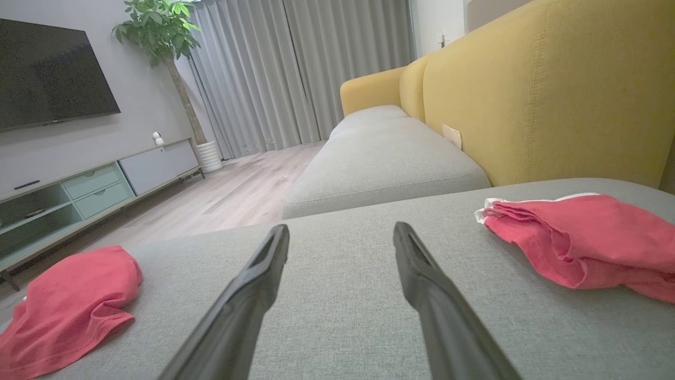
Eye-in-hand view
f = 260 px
Figure out whether point <290, 286> or point <515, 66> is nearer the camera.
a: point <515, 66>
b: point <290, 286>
=> b: point <290, 286>
Give the depth of point <112, 225> relative to the camera.
a: 2.12 metres
b: 4.06 metres
c: 0.58 metres
d: 1.11 metres
=> a: 2.12 metres
How much distance separates the camera from point <155, 59>?
a: 2.87 metres
b: 20.66 metres
c: 5.55 metres
d: 10.70 metres
=> a: 2.87 metres
Camera distance of point <239, 122>?
a: 10.63 metres
b: 6.38 metres
c: 2.30 metres
d: 3.83 metres
=> d: 3.83 metres
